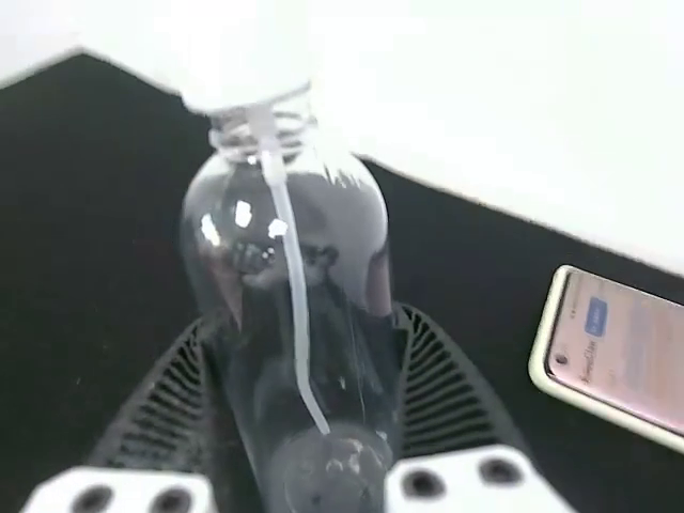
point x=579, y=220 depth: 292 mm
camera depth of point x=594, y=188: 282 mm
d_depth(point x=634, y=177, point x=589, y=460): 85 mm
point x=521, y=278 vs point x=58, y=115 nearer: point x=521, y=278
point x=137, y=269 depth (from camera): 244 mm
